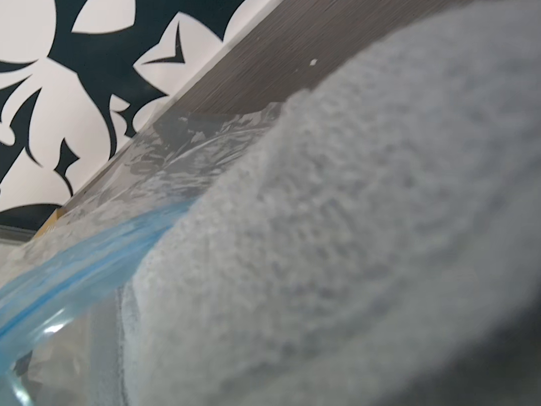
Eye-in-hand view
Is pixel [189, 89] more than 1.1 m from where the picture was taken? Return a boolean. False
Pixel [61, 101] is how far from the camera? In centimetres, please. 47 cm.
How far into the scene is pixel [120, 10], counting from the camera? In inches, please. 15 in.
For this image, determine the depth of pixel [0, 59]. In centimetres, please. 38 cm.
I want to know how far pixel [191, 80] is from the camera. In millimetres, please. 511 mm.
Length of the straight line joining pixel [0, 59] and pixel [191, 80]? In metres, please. 0.27 m.
